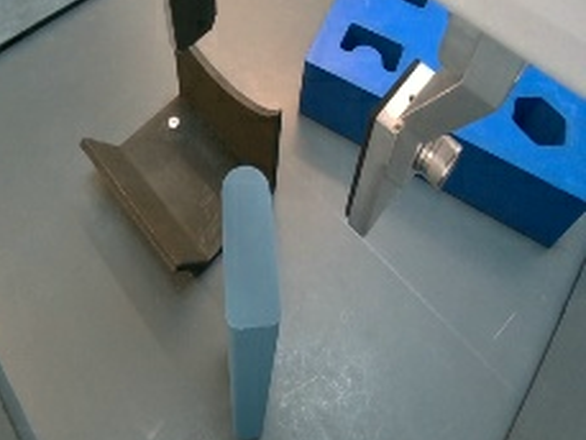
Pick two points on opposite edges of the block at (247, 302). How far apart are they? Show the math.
Physical span: about 1.8 cm
Edges: (225, 304), (276, 301)
Span in the image = sqrt((276 - 225)^2 + (304 - 301)^2) = 51 px
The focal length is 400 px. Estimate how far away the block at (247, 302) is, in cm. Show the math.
Distance = focal length * physical span / span in the image = 400 * 1.8 / 51 = 14.1 cm
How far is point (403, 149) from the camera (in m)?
0.111
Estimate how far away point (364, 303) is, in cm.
29.9
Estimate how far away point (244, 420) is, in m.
0.221
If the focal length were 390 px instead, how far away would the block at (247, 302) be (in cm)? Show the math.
Distance = focal length * physical span / span in the image = 390 * 1.8 / 51 = 13.8 cm
